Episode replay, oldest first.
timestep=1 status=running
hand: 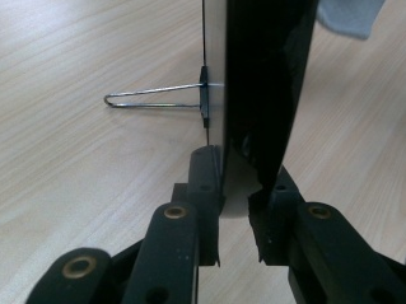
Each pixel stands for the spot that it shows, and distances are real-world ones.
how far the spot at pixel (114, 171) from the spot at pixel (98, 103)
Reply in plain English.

It's about 2.2 inches.

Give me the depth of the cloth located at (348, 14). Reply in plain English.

It's about 6.8 inches away.

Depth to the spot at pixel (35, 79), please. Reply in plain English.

Roughly 8.0 inches.

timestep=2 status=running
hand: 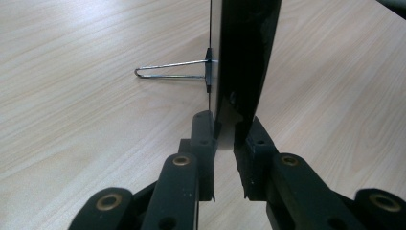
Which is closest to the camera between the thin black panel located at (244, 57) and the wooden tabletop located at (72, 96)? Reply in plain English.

The thin black panel is nearer the lens.

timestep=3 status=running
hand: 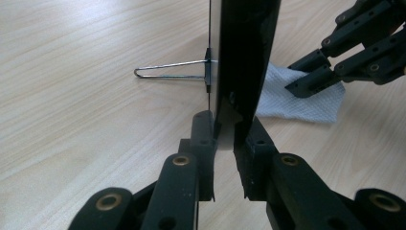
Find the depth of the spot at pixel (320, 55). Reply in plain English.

I'd say 7.2 inches.

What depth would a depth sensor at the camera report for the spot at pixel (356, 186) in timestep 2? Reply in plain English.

It's 7.8 inches away.

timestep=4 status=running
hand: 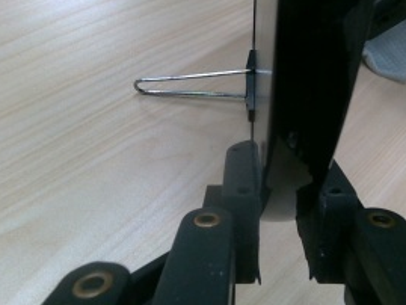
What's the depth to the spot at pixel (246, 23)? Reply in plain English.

Approximately 9.9 inches.

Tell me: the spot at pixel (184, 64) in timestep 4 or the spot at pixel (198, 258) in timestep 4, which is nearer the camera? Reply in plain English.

The spot at pixel (198, 258) in timestep 4.

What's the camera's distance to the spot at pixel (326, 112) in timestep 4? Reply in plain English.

Its depth is about 2.3 inches.

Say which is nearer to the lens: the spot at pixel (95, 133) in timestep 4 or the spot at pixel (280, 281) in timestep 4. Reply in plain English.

The nearer one is the spot at pixel (280, 281) in timestep 4.

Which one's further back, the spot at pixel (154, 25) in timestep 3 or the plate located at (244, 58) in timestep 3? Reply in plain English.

Probably the spot at pixel (154, 25) in timestep 3.

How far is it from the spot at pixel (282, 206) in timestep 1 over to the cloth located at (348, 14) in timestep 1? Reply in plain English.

Somewhere around 6.2 inches.

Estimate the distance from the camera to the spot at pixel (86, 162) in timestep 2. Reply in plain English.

6.5 inches.

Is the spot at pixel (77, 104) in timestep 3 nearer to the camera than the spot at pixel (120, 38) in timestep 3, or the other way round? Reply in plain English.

The spot at pixel (77, 104) in timestep 3 is closer to the camera.

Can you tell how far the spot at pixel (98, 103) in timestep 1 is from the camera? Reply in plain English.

Its depth is about 8.0 inches.

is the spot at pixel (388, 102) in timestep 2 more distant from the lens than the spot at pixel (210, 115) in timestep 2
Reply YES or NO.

YES

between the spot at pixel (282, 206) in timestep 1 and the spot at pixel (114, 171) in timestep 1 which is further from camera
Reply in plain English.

The spot at pixel (114, 171) in timestep 1, I'd say.

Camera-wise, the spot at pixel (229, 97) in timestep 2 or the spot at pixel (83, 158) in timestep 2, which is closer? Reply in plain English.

It's the spot at pixel (229, 97) in timestep 2.

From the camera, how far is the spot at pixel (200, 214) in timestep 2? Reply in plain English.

Close to 6.4 inches.

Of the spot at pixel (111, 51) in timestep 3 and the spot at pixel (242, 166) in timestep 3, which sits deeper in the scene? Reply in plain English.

The spot at pixel (111, 51) in timestep 3 is the farther one.

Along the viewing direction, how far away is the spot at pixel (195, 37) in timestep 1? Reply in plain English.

About 10.0 inches from the camera.

